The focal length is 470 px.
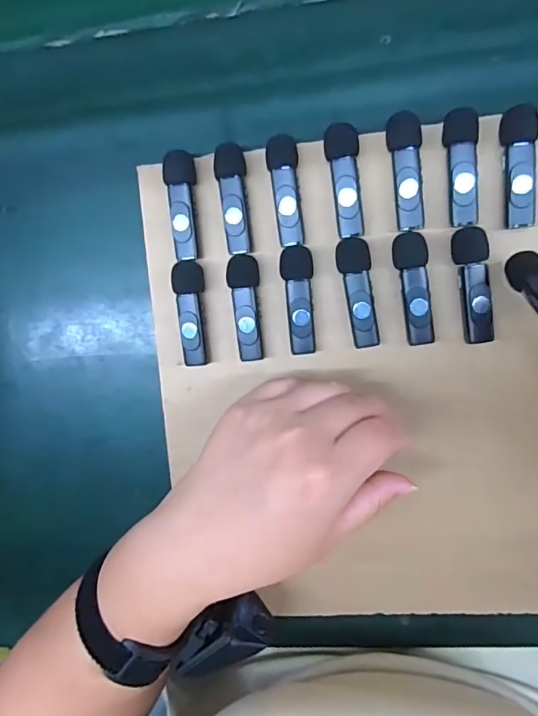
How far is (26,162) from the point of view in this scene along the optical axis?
1.035 ft

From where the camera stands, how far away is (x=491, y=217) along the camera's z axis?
272mm

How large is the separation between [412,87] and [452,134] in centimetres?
3.6

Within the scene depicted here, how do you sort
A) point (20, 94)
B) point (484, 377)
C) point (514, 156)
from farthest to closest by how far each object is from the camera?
point (20, 94), point (484, 377), point (514, 156)

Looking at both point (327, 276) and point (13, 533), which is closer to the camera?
point (327, 276)

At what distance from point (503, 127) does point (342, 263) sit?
116 millimetres

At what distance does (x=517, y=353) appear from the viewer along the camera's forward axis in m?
0.28

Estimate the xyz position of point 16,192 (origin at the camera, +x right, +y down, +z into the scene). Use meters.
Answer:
(-0.171, -0.113, 0.319)

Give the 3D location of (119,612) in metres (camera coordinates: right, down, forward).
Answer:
(-0.077, 0.130, 0.249)

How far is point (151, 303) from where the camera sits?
1.005 ft

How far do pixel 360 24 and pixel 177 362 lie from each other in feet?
0.77

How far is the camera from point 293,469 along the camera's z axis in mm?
213

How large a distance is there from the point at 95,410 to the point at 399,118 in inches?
10.51

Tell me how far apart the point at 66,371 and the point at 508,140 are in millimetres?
311

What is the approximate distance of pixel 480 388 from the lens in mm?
285

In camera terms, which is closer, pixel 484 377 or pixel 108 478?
pixel 484 377

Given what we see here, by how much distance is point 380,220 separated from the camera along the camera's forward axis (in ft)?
0.92

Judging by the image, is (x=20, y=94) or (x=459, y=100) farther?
(x=20, y=94)

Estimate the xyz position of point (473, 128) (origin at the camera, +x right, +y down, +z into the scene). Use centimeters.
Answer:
(11.4, -12.9, 25.9)

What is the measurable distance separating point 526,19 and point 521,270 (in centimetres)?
14.6

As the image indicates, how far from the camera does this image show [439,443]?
0.966ft

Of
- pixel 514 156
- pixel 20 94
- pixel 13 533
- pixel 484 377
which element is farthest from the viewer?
pixel 13 533

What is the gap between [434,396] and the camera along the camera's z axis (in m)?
0.29
